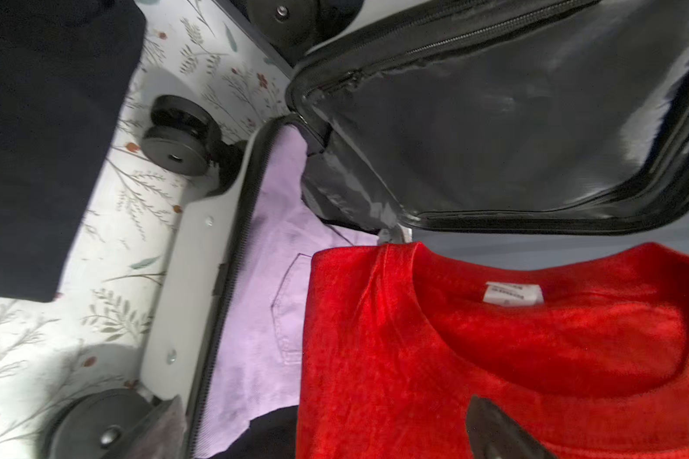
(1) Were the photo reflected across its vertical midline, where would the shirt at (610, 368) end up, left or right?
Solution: left
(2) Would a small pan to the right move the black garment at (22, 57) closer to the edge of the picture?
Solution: yes
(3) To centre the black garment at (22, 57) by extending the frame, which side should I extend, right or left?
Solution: left
